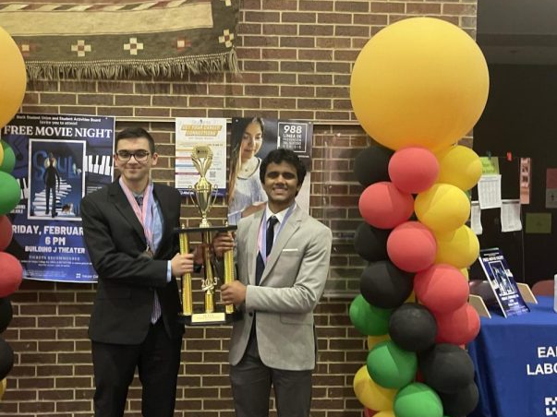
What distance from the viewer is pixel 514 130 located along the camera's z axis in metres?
5.79

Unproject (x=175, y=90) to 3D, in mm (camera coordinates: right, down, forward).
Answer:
(-547, -622, 2722)

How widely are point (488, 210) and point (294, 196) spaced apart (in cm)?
447

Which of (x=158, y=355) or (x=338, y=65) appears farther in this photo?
(x=338, y=65)

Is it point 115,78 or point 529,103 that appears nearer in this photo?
point 115,78

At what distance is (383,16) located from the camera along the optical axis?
279 cm

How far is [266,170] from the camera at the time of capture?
212cm

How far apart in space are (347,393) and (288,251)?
4.11 ft

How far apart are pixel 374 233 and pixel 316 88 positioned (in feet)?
3.00

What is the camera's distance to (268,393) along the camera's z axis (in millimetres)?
2213

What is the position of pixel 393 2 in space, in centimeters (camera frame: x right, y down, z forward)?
(61, -110, 278)

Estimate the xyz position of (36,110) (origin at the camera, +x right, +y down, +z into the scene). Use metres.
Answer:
(-1.27, -0.51, 2.66)

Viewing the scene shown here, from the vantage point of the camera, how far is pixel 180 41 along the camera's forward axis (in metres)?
2.65

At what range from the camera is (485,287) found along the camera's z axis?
3121 mm

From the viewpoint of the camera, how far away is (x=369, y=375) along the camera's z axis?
2461mm

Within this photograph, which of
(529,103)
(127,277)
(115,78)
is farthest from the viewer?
(529,103)

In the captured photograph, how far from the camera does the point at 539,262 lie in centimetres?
594

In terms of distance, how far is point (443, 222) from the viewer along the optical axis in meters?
2.17

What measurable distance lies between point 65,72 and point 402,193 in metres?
1.79

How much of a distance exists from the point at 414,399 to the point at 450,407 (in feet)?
0.71

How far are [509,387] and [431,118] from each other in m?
1.66

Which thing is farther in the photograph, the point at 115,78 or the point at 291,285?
the point at 115,78

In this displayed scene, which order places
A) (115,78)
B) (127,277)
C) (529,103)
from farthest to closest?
1. (529,103)
2. (115,78)
3. (127,277)
